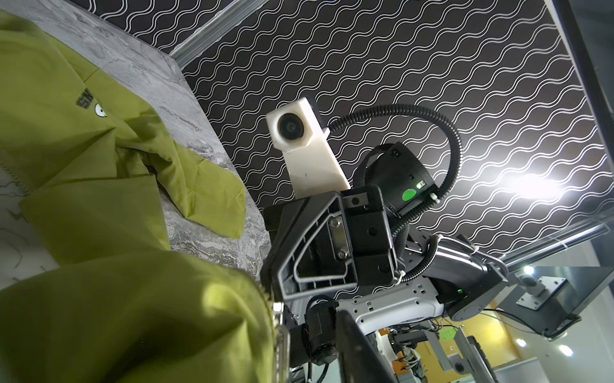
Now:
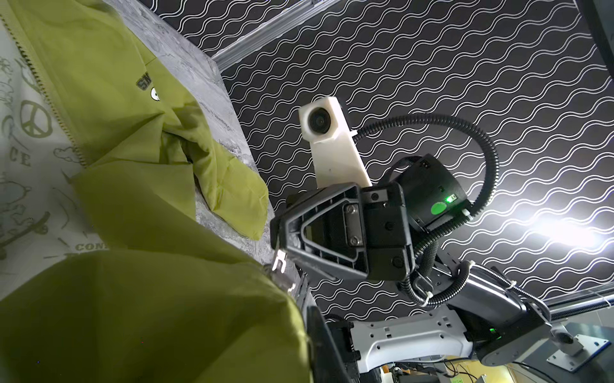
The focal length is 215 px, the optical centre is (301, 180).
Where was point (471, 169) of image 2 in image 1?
[439, 140]
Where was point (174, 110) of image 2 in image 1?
[127, 122]
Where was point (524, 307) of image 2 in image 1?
[485, 268]
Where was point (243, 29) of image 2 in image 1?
[198, 20]
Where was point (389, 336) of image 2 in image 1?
[370, 309]
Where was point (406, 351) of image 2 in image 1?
[387, 320]
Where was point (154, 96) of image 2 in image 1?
[100, 112]
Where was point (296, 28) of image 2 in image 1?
[255, 13]
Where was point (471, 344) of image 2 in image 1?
[442, 305]
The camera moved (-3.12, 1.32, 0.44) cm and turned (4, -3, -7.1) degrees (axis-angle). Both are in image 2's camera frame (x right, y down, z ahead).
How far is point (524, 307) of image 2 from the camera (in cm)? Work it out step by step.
Same point in image 1: (485, 268)
Lens distortion: small, but non-square pixels can throw off triangulation
Depth ≈ 29.9 cm
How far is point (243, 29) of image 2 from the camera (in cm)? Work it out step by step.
Same point in image 1: (198, 20)
Lens distortion: small, but non-square pixels can throw off triangulation
Depth ≈ 60.2 cm
